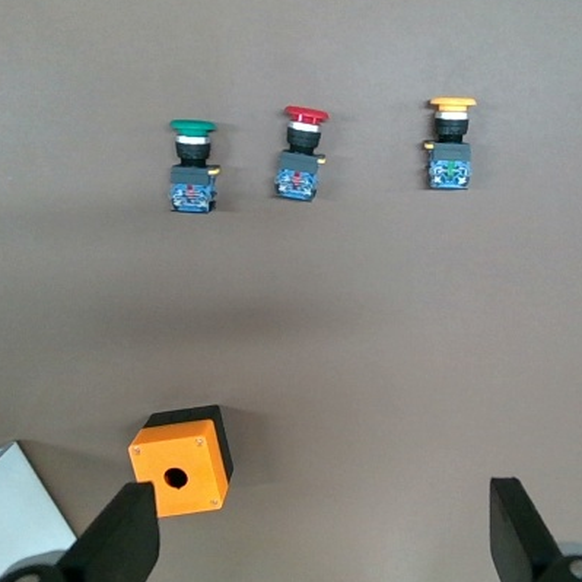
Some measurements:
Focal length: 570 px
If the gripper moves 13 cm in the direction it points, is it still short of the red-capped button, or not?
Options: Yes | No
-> Yes
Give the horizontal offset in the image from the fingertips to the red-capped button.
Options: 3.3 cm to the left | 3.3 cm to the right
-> 3.3 cm to the left
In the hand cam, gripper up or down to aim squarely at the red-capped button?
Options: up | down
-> up
